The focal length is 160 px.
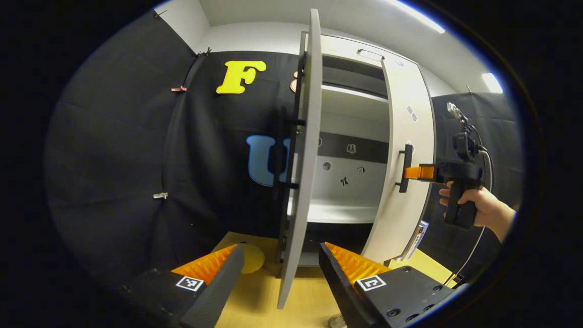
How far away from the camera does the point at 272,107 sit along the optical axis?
2.649ft

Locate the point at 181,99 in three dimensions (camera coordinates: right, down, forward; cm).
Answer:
(-62.7, -43.9, 70.4)

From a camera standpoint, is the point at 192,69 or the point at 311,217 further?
the point at 192,69

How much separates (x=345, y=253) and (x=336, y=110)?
0.69m

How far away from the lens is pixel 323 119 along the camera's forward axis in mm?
705

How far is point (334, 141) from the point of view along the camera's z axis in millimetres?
704

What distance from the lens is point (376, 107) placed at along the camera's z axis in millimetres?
544

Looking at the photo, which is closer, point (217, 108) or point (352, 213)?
point (352, 213)

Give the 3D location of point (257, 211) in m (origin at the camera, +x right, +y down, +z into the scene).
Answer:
(-0.184, 0.292, 0.816)

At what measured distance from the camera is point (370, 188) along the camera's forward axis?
702 millimetres

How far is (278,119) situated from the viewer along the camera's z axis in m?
0.81

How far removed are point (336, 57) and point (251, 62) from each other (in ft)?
2.11

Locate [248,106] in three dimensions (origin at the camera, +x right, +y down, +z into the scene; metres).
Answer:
(-0.227, -0.359, 0.798)

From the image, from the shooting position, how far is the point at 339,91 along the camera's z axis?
48.1cm

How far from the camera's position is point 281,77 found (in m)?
0.81

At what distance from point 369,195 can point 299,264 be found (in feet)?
1.59

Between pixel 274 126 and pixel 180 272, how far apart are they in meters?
0.81

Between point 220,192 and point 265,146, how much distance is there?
1.208ft

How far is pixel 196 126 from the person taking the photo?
756mm

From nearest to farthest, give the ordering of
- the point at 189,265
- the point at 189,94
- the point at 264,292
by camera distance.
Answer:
the point at 189,265 < the point at 264,292 < the point at 189,94

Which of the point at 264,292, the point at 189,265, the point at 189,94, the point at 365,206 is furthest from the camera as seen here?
the point at 189,94

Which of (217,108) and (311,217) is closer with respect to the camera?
(311,217)

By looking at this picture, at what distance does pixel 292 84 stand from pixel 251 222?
0.91 m
